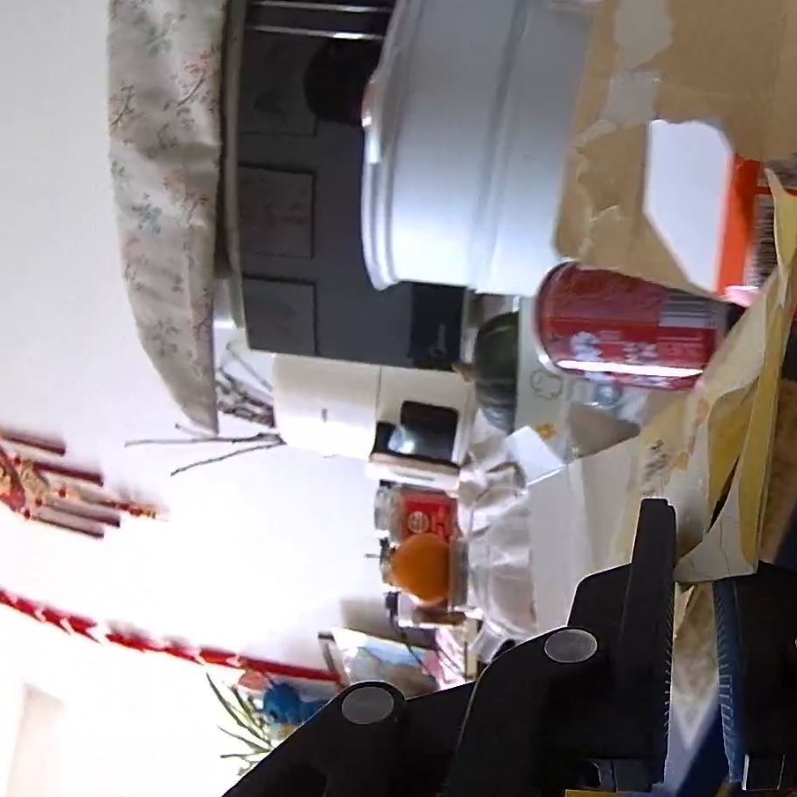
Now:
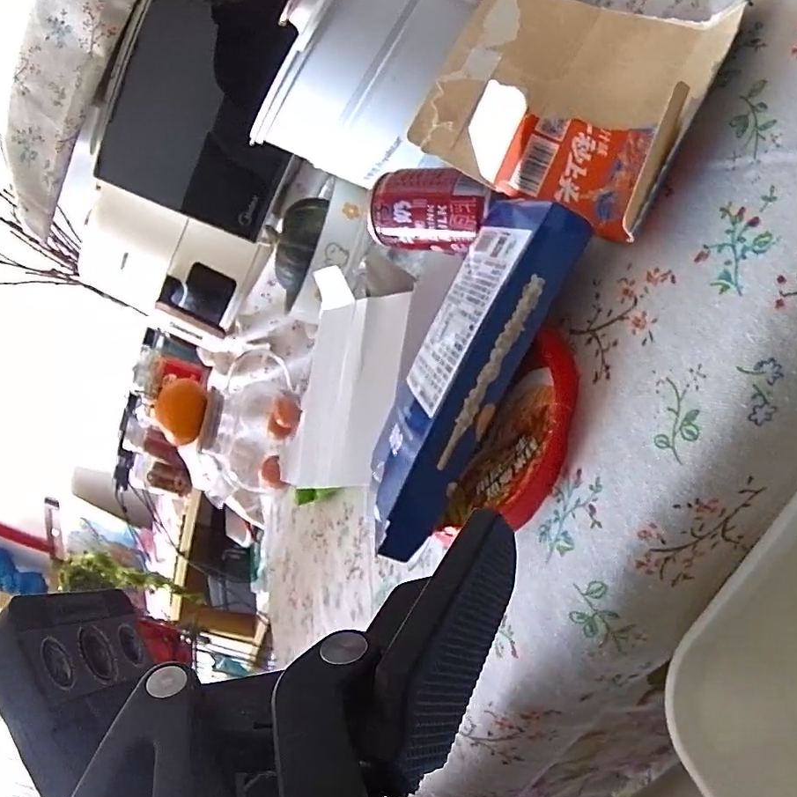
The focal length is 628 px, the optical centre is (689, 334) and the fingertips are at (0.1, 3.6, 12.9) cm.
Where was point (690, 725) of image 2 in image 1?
out of view
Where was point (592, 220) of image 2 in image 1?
out of view
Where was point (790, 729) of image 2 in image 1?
out of view
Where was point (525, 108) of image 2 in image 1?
[729, 153]
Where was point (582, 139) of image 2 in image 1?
out of view
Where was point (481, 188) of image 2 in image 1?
[702, 306]
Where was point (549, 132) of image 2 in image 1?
[786, 181]
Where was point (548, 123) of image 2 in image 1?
[779, 167]
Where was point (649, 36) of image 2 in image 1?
out of view
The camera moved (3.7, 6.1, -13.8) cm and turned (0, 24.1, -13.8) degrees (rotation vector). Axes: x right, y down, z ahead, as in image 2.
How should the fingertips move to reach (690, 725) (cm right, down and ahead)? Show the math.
In image 1: out of view, so can't triangulate
Depth ≈ 23.8 cm
Right of the camera ≈ 0.1 cm
Down from the camera ≈ 17.2 cm
From the fingertips = (right, down, depth) − fingertips = (0.1, 17.2, 23.8) − (0.1, 3.6, 12.9) = (0.0, 13.6, 10.9) cm
If I closed now, would that point be between the fingertips? no
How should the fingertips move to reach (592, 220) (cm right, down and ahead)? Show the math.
In image 1: out of view, so can't triangulate
Depth ≈ 28.9 cm
Right of the camera ≈ -4.6 cm
Down from the camera ≈ -5.4 cm
From the fingertips = (right, down, depth) − fingertips = (-4.6, -5.4, 28.9) − (0.1, 3.6, 12.9) = (-4.7, -9.0, 16.0) cm
If I closed now, would that point be between the fingertips? no
